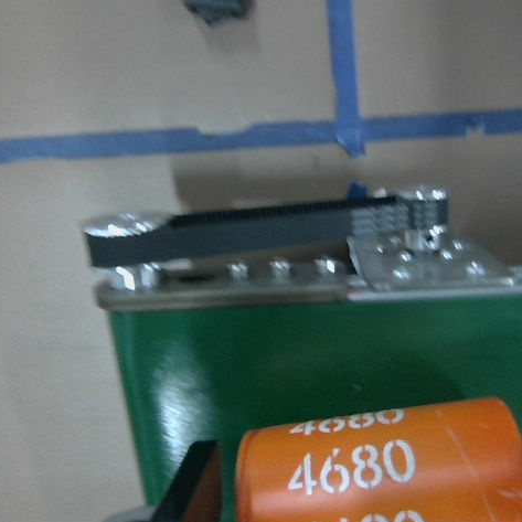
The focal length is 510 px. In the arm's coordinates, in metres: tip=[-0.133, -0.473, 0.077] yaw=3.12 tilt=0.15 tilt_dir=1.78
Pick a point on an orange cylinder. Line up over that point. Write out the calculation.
Orange cylinder: pixel (433, 466)
Spot straight below the gripper: (371, 450)
Error right in the image ≈ 0.014 m
Error up in the image ≈ 0.011 m (as if seen from straight overhead; perspective puts the point's pixel below the landing spot)
Image right, in the arm's axes = (cos(yaw), sin(yaw)) = (cos(3.12), sin(3.12)) = (-1.000, 0.022)
Image up, in the arm's axes = (-sin(yaw), cos(yaw)) = (-0.022, -1.000)
Move = error right · image right + error up · image up = 0.014 · (-1.000, 0.022) + 0.011 · (-0.022, -1.000) = (-0.014, -0.011) m
Goal = tip + move = (-0.133, -0.473) + (-0.014, -0.011) = (-0.147, -0.484) m
Length of the move = √((-0.014)² + (-0.011)²) = 0.018 m
Lined up already (within 0.02 m)? 0.018 < 0.02, so yes
